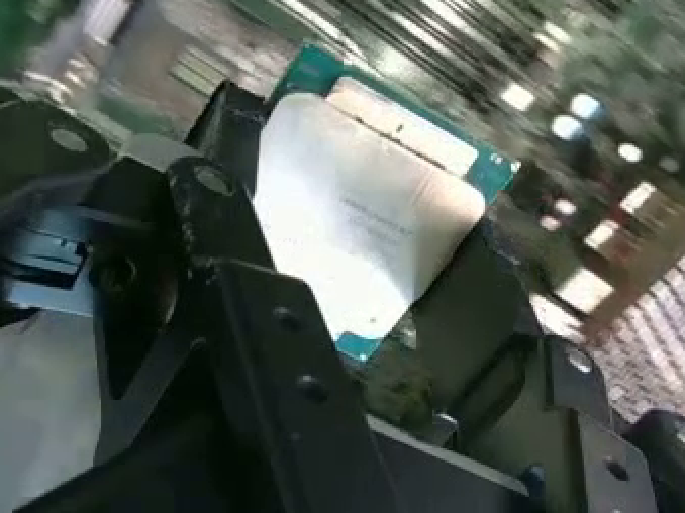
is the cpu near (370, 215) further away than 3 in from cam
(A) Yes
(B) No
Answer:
(A) Yes
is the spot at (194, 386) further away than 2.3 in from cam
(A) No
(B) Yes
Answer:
(B) Yes
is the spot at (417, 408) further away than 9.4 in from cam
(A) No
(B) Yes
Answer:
(B) Yes
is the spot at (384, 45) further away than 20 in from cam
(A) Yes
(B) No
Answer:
(B) No
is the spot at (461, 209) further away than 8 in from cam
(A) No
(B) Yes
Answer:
(A) No
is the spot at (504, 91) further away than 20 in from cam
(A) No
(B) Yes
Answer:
(A) No
